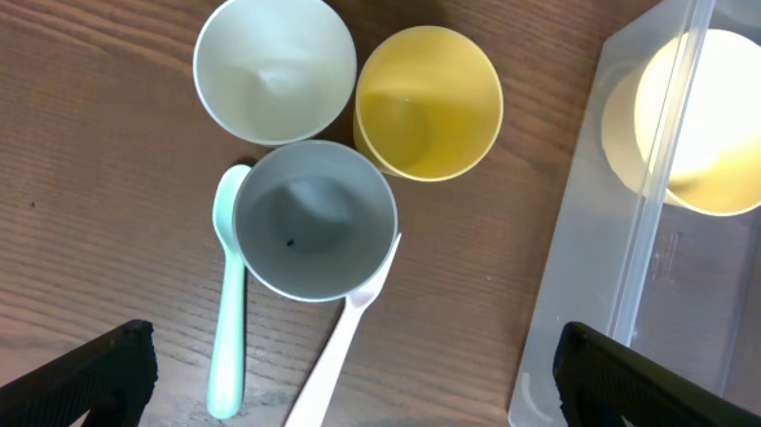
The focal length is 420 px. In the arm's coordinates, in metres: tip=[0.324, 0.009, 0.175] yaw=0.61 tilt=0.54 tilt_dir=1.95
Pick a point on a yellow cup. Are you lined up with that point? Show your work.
Yellow cup: pixel (429, 93)
Spot straight below the gripper: (313, 275)
Offset right in the picture ≈ 0.075 m
Offset up in the picture ≈ 0.113 m
Picture right, in the arm's axes = (cos(yaw), sin(yaw)) = (cos(0.61), sin(0.61)) = (0.820, 0.573)
Picture up, in the arm's axes = (-sin(yaw), cos(yaw)) = (-0.573, 0.820)
Move = offset right · picture right + offset up · picture up = 0.075 · (0.820, 0.573) + 0.113 · (-0.573, 0.820) = (-0.003, 0.136) m
Goal = tip + move = (0.324, 0.009) + (-0.003, 0.136) = (0.321, 0.145) m
Length of the move = √((-0.003)² + 0.136²) = 0.136 m
Lined up (within 0.02 m)? 0.136 ≥ 0.02, so no
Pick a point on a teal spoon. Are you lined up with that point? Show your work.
Teal spoon: pixel (224, 394)
Spot straight below the gripper: (313, 275)
Offset right in the picture ≈ -0.052 m
Offset up in the picture ≈ -0.082 m
Picture right, in the arm's axes = (cos(yaw), sin(yaw)) = (cos(0.61), sin(0.61)) = (0.820, 0.573)
Picture up, in the arm's axes = (-sin(yaw), cos(yaw)) = (-0.573, 0.820)
Move = offset right · picture right + offset up · picture up = -0.052 · (0.820, 0.573) + (-0.082) · (-0.573, 0.820) = (0.004, -0.097) m
Goal = tip + move = (0.324, 0.009) + (0.004, -0.097) = (0.328, -0.088) m
Length of the move = √(0.004² + (-0.097)²) = 0.097 m
Lined up (within 0.02 m)? 0.097 ≥ 0.02, so no
